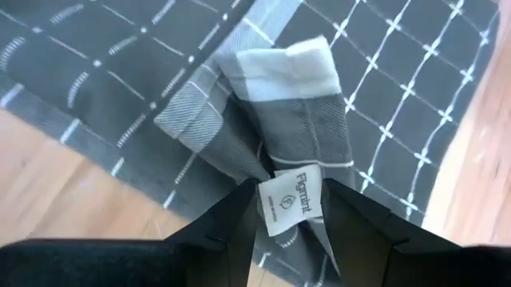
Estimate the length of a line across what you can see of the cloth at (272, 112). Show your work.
Real size ≈ 29.1 cm
Opposite edges: (11, 112), (464, 112)
Apparent size = 464 - 11 = 453 px
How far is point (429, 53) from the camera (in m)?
0.195
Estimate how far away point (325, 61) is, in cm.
10.5
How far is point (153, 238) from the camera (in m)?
0.135
